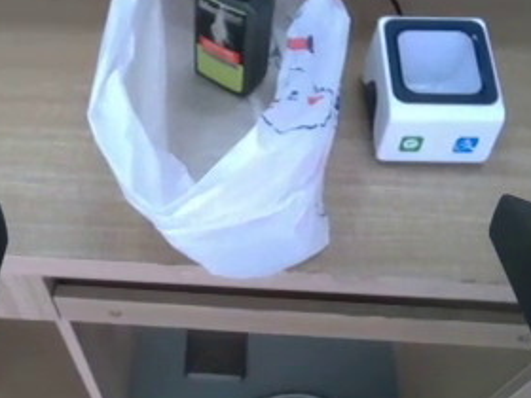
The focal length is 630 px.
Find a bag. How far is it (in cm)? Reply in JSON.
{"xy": [217, 122], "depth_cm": 55.8}
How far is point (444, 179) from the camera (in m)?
0.52
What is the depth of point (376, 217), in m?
0.51
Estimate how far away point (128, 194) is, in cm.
38.6
